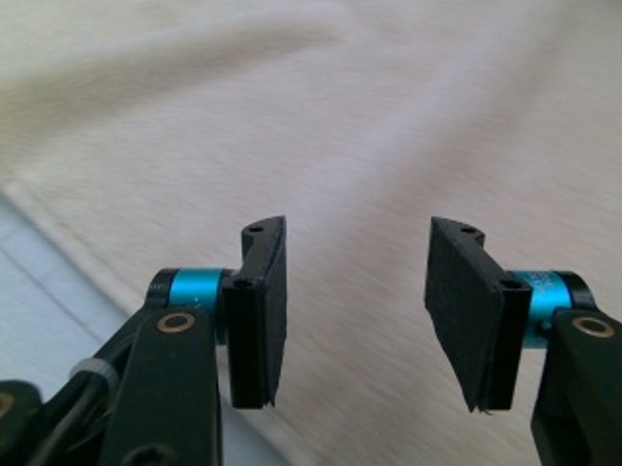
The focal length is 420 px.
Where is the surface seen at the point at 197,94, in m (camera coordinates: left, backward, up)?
(0.050, -0.188, 0.061)

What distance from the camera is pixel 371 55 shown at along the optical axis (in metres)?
0.207

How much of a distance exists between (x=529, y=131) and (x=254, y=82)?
125mm

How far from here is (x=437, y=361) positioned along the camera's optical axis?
0.431 ft

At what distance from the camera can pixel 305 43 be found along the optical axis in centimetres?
20.9

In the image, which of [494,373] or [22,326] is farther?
[22,326]

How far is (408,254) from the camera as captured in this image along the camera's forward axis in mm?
151

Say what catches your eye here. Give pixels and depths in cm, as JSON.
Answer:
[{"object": "mat", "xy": [357, 153], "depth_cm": 17.4}, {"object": "towel", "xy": [449, 123], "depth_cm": 18.5}]

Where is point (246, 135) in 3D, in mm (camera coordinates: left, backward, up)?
(27, -177, 41)

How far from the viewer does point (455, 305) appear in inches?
3.43

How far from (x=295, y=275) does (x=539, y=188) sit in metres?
0.105

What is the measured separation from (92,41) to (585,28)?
25.6cm

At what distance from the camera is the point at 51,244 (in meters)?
0.148

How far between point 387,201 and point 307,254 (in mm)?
38

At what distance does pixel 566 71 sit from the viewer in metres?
0.206

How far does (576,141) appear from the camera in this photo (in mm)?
182

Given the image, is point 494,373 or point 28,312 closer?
point 494,373
